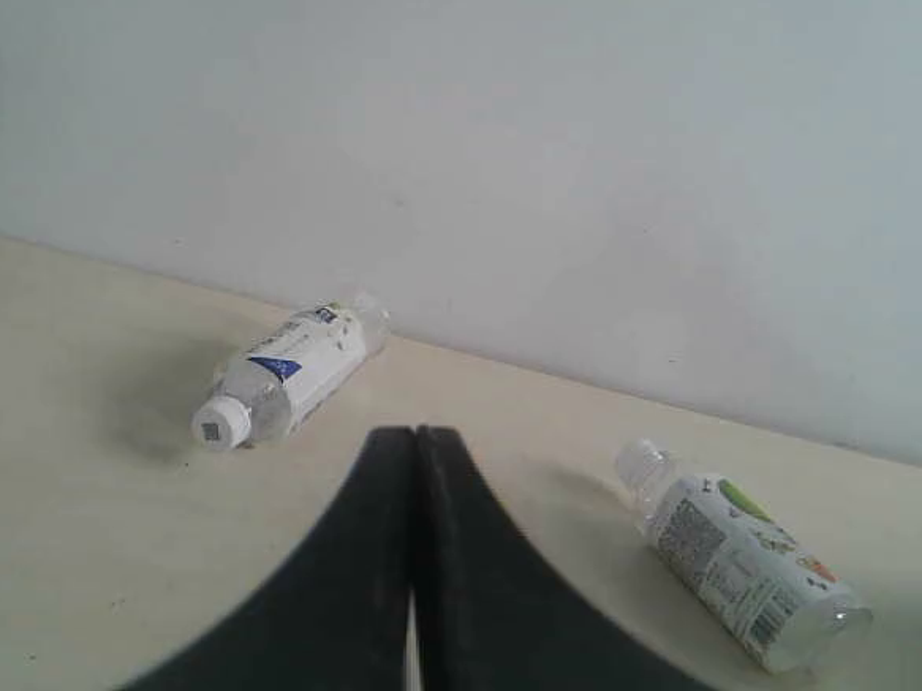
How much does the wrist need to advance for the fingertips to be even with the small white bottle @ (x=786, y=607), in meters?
0.260 meters.

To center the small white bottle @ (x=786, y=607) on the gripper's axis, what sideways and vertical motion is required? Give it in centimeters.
Right 21.6 centimeters, then down 26.9 centimeters.

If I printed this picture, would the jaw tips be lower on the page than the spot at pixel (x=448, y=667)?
No.

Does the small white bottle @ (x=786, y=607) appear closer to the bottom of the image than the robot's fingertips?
Yes.

